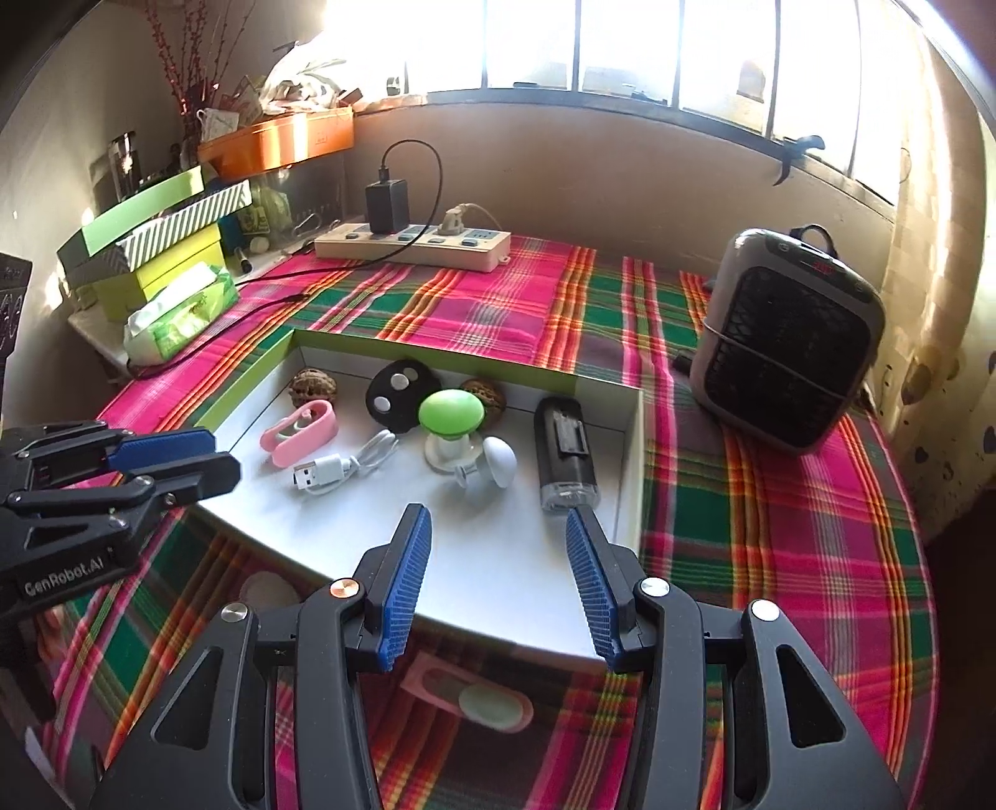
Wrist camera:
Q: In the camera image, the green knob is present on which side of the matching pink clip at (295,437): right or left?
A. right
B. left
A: A
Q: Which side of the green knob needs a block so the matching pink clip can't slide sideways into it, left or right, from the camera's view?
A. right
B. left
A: B
